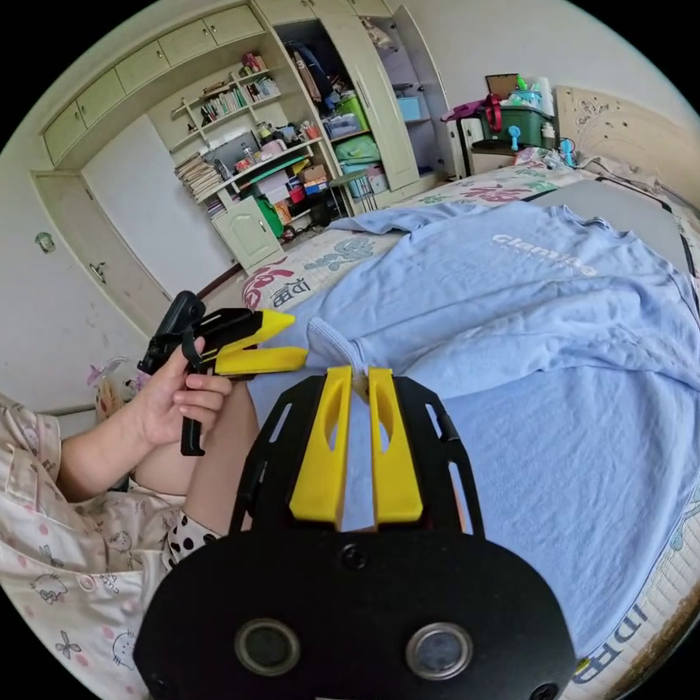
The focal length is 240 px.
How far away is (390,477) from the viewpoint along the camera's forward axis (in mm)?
65

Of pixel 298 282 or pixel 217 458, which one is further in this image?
pixel 298 282

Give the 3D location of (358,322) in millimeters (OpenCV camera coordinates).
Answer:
(17, -52, 450)

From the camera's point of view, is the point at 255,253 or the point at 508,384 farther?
the point at 255,253

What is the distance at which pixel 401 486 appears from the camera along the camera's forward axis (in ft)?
0.20

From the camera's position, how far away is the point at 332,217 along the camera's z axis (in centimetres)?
306.3

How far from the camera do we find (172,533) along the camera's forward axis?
0.902 feet

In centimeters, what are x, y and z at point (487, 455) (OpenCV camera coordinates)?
(15.5, 11.6, 22.3)

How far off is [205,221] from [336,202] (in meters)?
1.93

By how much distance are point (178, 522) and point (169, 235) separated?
3.98 meters

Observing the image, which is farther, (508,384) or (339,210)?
(339,210)

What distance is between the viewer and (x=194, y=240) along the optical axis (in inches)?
117.69

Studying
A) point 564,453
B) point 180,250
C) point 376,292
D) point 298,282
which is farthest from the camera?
point 180,250

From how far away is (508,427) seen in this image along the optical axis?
0.767ft

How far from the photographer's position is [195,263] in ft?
10.38

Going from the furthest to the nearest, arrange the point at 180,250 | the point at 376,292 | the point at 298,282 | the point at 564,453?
the point at 180,250, the point at 298,282, the point at 376,292, the point at 564,453

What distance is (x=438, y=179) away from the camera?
3312 mm

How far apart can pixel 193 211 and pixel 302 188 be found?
63.87 inches

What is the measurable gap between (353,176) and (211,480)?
3.18m

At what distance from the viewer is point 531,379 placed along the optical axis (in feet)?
0.85

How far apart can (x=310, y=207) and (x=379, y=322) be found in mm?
3614

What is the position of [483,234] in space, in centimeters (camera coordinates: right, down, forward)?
(34.1, -31.1, 52.7)

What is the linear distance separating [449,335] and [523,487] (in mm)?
241
